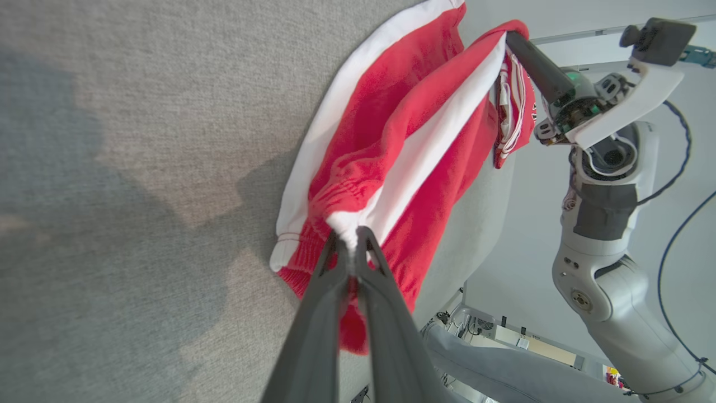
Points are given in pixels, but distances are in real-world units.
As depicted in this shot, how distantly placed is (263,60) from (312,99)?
0.039m

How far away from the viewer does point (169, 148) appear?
0.393ft

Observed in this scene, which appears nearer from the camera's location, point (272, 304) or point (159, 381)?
point (159, 381)

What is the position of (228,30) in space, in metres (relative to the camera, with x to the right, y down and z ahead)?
(-0.063, -0.081, 0.132)

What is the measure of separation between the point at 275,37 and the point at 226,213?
10.0 cm

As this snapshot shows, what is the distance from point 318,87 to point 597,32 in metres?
1.172

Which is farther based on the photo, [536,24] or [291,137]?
[536,24]

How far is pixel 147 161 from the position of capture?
4.49 inches

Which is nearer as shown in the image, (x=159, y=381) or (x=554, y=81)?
(x=159, y=381)

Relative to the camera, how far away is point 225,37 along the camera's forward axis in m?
0.132

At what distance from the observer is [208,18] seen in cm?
12.5

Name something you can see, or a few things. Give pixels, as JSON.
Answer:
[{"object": "garment", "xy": [391, 129]}]

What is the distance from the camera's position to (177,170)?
12.3 cm

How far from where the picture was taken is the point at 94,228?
0.104 m

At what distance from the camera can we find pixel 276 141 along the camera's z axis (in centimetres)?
15.9

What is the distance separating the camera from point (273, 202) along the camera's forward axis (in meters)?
0.164

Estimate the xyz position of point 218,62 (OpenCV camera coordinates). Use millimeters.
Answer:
(-67, -64, 131)
